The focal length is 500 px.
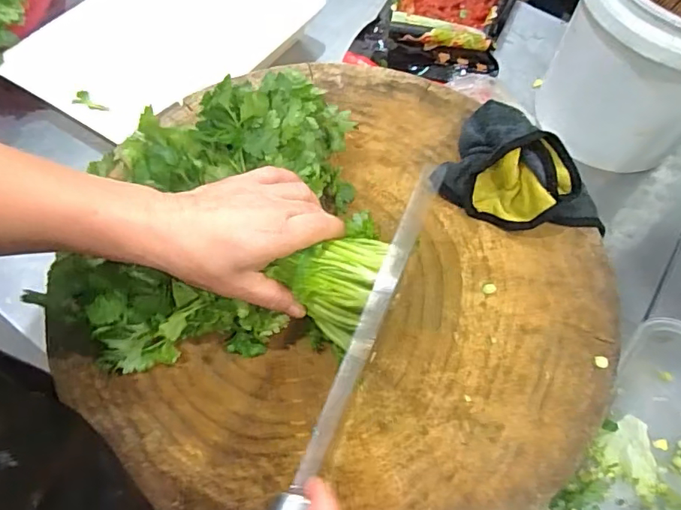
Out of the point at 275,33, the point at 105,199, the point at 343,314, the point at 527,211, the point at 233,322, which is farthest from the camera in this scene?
the point at 275,33

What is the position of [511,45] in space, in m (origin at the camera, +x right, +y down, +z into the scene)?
(0.247, -0.303, 0.719)

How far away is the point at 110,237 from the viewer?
0.287m

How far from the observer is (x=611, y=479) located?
17.10 inches

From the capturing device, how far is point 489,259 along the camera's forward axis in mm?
428

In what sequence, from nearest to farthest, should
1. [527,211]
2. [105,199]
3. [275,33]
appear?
[105,199]
[527,211]
[275,33]

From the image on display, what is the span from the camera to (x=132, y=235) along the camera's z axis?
0.950 ft

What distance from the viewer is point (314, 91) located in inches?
16.46

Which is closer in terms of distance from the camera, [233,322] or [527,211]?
[233,322]

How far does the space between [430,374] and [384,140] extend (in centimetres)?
23.0

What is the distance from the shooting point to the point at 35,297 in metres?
0.352

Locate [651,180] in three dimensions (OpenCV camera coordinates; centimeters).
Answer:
(37.5, -9.0, 60.4)

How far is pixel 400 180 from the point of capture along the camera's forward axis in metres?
0.462

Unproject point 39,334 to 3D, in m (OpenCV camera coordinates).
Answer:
(-0.296, 0.079, 0.485)

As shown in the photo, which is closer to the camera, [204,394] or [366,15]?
[204,394]

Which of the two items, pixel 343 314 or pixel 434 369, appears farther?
pixel 434 369

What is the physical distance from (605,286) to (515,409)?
0.445 ft

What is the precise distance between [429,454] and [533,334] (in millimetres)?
127

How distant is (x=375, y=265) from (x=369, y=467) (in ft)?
0.458

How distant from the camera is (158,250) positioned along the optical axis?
295 mm

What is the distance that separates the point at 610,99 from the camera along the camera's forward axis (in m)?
0.566

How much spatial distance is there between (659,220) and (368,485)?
470mm

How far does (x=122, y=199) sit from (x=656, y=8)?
1.543 feet
